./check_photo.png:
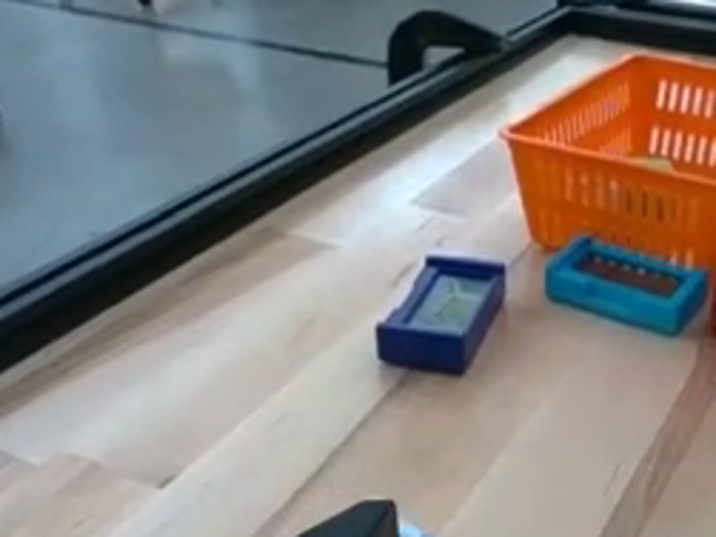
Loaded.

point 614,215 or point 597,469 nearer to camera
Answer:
Point 597,469.
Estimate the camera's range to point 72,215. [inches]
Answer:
100.9 inches.
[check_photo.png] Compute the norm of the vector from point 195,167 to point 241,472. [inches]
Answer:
99.6 inches.
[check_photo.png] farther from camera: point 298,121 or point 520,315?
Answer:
Point 298,121.
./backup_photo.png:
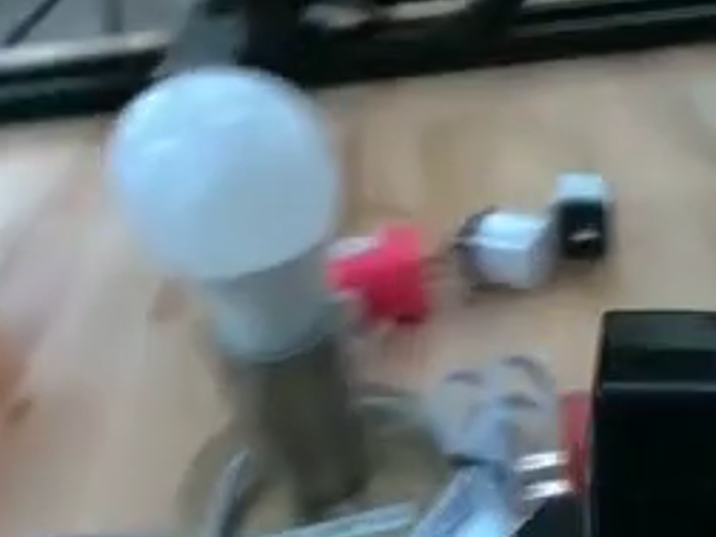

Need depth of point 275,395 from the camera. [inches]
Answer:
10.9 inches.
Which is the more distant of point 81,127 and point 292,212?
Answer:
Point 81,127.
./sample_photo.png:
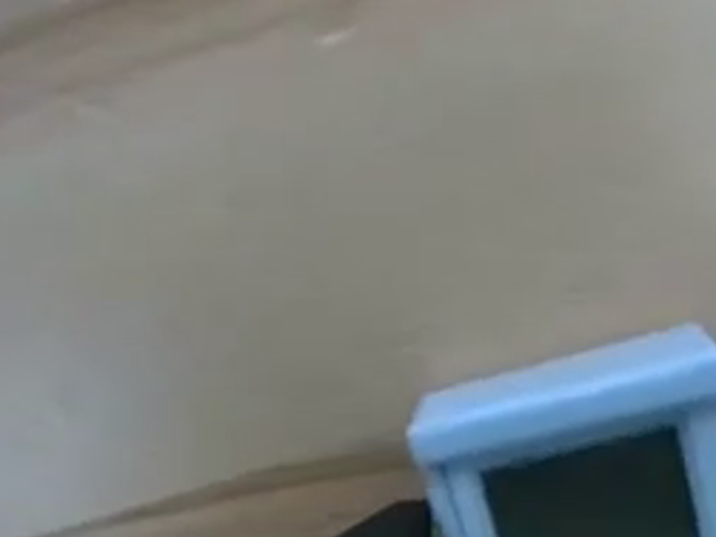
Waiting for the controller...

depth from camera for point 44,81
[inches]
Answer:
4.4 inches.
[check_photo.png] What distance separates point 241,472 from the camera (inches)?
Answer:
12.2 inches.
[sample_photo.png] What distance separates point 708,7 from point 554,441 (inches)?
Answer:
2.0 inches.
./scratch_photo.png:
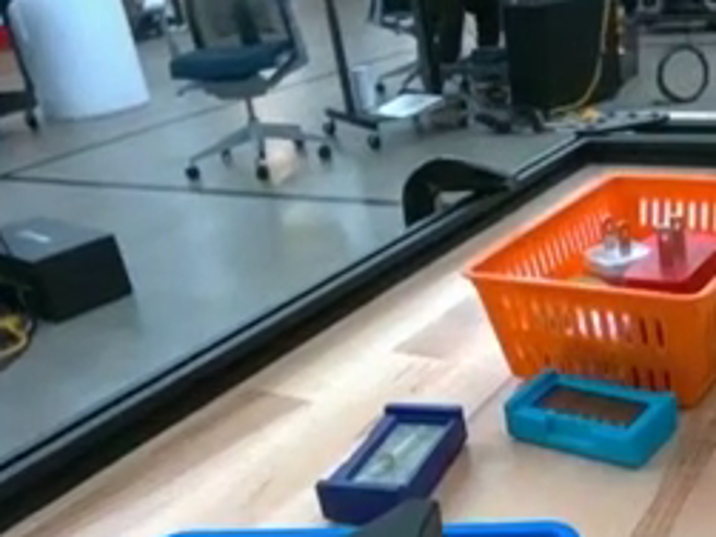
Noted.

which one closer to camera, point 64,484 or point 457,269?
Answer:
Point 64,484.
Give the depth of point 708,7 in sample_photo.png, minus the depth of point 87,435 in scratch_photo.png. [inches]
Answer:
-13.0 inches.
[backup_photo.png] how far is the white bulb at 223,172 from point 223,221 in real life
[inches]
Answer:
0.5 inches.
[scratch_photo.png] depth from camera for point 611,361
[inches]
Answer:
14.7 inches.
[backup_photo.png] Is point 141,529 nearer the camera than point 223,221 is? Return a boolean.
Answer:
False
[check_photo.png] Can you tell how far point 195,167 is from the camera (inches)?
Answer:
109.7 inches.
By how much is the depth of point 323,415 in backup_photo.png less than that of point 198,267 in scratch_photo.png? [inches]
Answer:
127.1 inches.
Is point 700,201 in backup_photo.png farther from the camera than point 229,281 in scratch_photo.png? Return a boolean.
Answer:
False
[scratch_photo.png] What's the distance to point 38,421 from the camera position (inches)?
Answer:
100.4 inches.
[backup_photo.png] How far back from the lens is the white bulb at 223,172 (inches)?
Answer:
9.7 inches.
